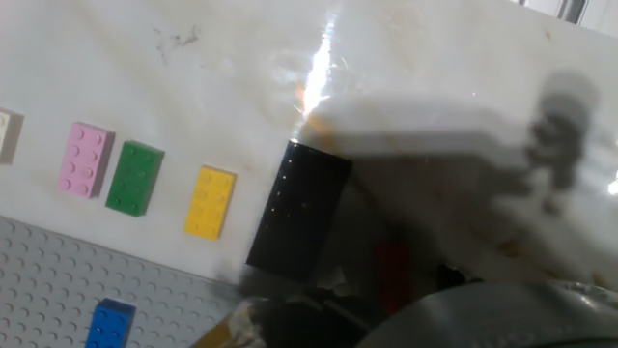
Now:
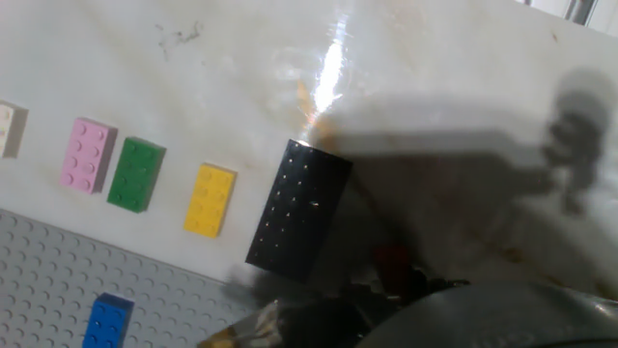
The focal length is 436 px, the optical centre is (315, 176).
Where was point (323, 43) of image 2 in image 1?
[315, 45]
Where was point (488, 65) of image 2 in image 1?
[477, 67]
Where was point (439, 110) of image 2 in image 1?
[430, 110]
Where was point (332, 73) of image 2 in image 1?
[326, 72]
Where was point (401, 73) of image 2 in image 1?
[393, 73]
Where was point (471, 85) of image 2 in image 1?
[461, 86]
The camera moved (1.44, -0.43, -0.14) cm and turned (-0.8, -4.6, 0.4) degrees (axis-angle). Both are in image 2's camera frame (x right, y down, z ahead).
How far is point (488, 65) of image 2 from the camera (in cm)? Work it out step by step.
Match in image 1: (477, 67)
Lens distortion: small
With the camera's turn undone = (477, 67) rotated by (0.8, 4.6, -0.4) degrees = (518, 55)
Parallax in x = 518 - 488 = 30 px
Pixels from centre = 518 - 315 = 203 px
Depth = (focal length * move right - pixels from centre * move ahead) / parallax = (436 * 1.44 - 203 * (-0.14)) / 30 = (627.84 - (-28.42)) / 30 = 656.26 / 30 = 21.9 cm
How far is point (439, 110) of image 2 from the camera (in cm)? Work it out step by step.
Match in image 1: (430, 110)
Lens distortion: small
With the camera's turn undone = (430, 110) rotated by (0.8, 4.6, -0.4) degrees = (468, 101)
Parallax in x = 468 - 439 = 29 px
Pixels from centre = 468 - 315 = 153 px
Depth = (focal length * move right - pixels from centre * move ahead) / parallax = (436 * 1.44 - 153 * (-0.14)) / 29 = (627.84 - (-21.42)) / 29 = 649.26 / 29 = 22.4 cm
